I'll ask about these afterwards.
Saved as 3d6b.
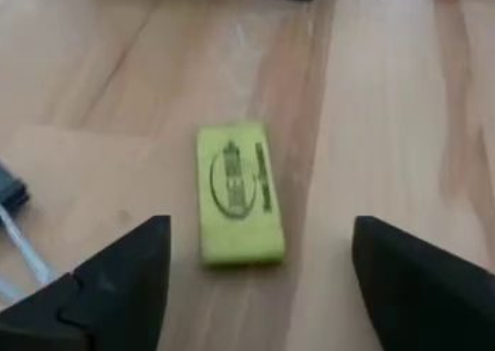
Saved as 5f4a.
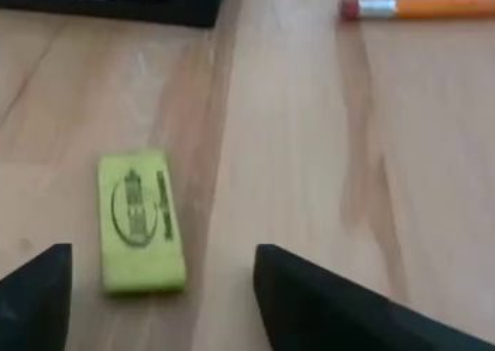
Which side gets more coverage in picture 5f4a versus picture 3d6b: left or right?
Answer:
right
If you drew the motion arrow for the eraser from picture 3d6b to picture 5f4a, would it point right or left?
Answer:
left
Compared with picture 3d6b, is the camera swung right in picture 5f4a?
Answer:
yes
